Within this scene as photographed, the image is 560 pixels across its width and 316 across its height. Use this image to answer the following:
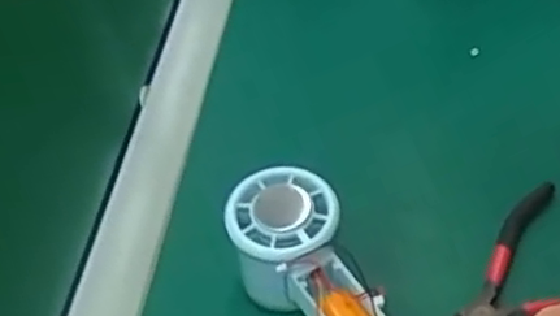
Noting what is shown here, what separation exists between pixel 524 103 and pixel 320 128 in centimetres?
19.6

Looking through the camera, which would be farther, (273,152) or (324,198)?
(273,152)

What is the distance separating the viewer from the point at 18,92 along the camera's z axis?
42.17 inches

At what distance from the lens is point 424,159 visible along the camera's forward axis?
2.448 ft

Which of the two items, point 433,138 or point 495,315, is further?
point 433,138

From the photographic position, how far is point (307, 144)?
69.5 centimetres

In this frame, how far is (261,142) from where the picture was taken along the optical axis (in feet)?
2.22

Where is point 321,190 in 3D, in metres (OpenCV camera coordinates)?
(0.021, 0.017, 0.436)

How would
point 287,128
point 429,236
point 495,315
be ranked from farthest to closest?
point 429,236, point 287,128, point 495,315

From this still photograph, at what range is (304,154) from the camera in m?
0.70

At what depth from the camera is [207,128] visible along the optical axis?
0.65 m

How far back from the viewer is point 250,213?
0.43 meters

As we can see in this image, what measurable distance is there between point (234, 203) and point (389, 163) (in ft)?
1.05

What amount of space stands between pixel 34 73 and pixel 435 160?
552 mm

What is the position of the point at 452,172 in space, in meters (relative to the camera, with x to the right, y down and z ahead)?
(0.156, 0.013, 0.760)

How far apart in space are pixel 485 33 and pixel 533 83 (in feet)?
0.25

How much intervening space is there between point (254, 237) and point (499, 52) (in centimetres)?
37.7

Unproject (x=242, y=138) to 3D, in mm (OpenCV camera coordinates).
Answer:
(-29, -15, 667)

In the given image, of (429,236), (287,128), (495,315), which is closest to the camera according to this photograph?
(495,315)

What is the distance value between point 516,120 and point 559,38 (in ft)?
0.26

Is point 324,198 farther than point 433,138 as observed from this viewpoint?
No

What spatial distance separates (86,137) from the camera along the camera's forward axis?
3.781ft

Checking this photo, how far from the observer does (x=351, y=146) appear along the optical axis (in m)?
0.71
